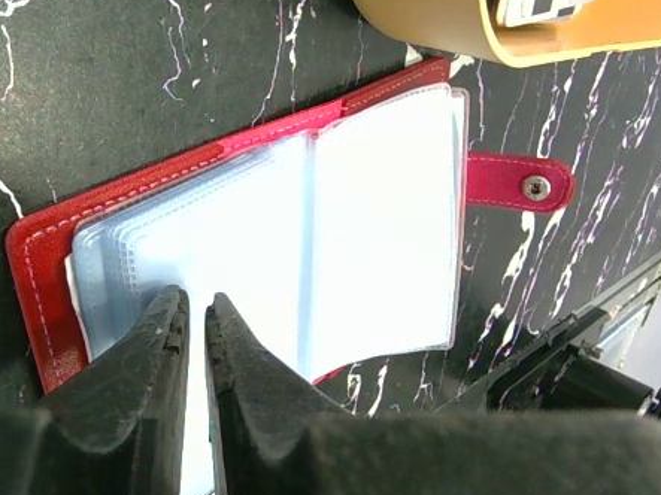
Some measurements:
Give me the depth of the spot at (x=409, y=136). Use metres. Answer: 0.198 m.
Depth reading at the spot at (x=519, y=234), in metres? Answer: 0.360 m.
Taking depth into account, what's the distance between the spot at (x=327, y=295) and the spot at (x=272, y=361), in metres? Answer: 0.106 m.
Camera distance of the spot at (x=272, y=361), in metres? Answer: 0.100 m.
